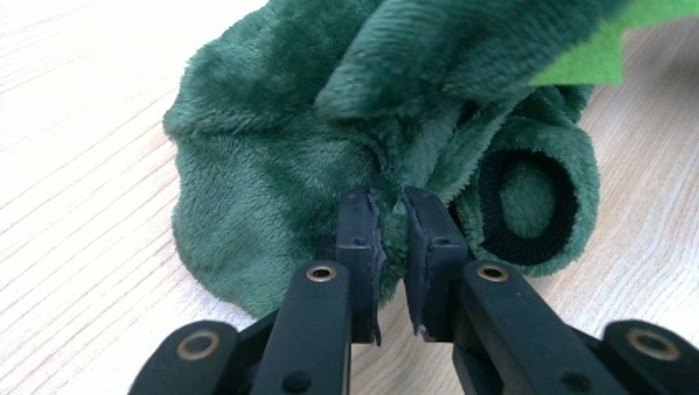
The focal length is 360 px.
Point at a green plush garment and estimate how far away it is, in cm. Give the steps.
Pixel: (348, 94)
Edge pixels: (177, 158), (592, 158)
Size in the image = 592 − 177 = 415 px
Actual size ≈ 11.5 cm
Depth = focal length × actual size ÷ size in the image = 360 × 11.5 ÷ 415 = 10.0 cm
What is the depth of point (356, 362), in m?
0.123
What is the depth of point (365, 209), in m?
0.091
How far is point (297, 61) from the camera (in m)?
0.100
